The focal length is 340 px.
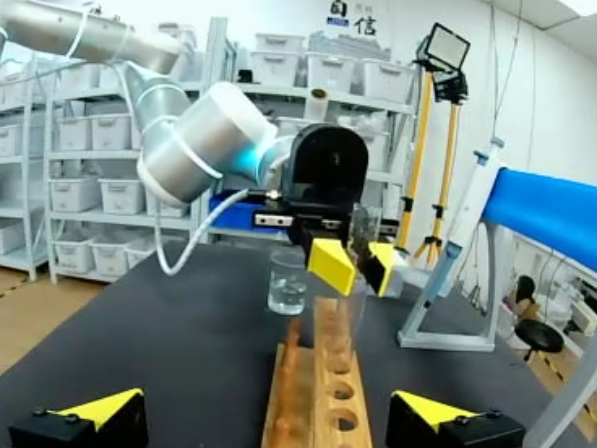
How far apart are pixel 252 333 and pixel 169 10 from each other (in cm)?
269.6

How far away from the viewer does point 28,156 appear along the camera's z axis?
1859 millimetres

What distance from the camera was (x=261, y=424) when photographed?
0.276 metres

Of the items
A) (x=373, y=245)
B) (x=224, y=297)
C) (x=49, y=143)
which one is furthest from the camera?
(x=49, y=143)

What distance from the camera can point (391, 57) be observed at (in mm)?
2260

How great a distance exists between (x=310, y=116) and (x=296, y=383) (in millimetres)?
1615

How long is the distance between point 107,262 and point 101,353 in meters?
1.948

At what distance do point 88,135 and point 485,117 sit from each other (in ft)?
9.396

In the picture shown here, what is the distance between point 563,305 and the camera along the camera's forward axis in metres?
2.133

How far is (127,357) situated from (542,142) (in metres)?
3.205

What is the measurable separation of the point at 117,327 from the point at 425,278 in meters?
0.597

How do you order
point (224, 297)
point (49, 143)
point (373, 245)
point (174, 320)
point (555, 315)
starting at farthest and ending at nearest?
point (555, 315), point (49, 143), point (224, 297), point (174, 320), point (373, 245)

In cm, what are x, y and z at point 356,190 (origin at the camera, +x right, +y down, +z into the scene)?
(5.3, -3.1, 31.3)

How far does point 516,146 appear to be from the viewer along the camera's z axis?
237.3 centimetres

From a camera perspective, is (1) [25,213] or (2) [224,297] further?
(1) [25,213]

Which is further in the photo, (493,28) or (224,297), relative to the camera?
(493,28)

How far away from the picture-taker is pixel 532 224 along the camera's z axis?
0.281 meters

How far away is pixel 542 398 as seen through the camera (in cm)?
32.8

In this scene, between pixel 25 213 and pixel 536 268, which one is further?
pixel 536 268

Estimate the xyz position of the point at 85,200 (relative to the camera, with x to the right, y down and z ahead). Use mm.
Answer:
(-1425, -208, 1994)

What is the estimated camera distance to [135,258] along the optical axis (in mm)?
1977

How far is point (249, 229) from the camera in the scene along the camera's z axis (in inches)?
76.20

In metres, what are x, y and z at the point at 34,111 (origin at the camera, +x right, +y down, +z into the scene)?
(-1.982, -0.978, 1.972)
